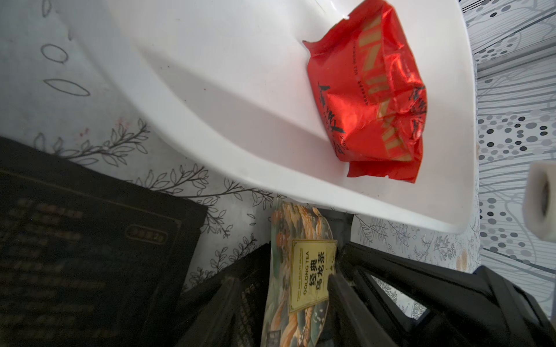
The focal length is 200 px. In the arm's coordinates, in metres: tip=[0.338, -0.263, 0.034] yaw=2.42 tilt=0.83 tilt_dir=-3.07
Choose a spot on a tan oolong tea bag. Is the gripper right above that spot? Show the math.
Tan oolong tea bag: pixel (300, 271)
Going straight down, the gripper lands at: (269, 278)
Offset right in the image ≈ 0.022 m
Offset up in the image ≈ -0.002 m
Image right, in the arm's axes = (cos(yaw), sin(yaw)) = (cos(2.42), sin(2.42)) = (-0.751, 0.661)
Image up, in the arm's axes = (-sin(yaw), cos(yaw)) = (-0.661, -0.751)
Move = offset right × image right + offset up × image up = 0.022 × (-0.751, 0.661) + (-0.002) × (-0.661, -0.751) = (-0.015, 0.016) m
Target = tip + move = (0.338, -0.263) + (-0.015, 0.016) = (0.323, -0.247) m
Distance to move = √((-0.015)² + 0.016²) = 0.022 m
Lined up (within 0.02 m)? 0.022 ≥ 0.02, so no
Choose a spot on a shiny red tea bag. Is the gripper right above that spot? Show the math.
Shiny red tea bag: pixel (369, 99)
Going straight down, the gripper lands at: (269, 278)
Offset right in the image ≈ 0.044 m
Offset up in the image ≈ 0.091 m
Image right, in the arm's axes = (cos(yaw), sin(yaw)) = (cos(2.42), sin(2.42)) = (-0.751, 0.661)
Image up, in the arm's axes = (-sin(yaw), cos(yaw)) = (-0.661, -0.751)
Move = offset right × image right + offset up × image up = 0.044 × (-0.751, 0.661) + 0.091 × (-0.661, -0.751) = (-0.093, -0.039) m
Target = tip + move = (0.338, -0.263) + (-0.093, -0.039) = (0.245, -0.302) m
Distance to move = √((-0.093)² + (-0.039)²) = 0.101 m
Lined up (within 0.02 m)? 0.101 ≥ 0.02, so no
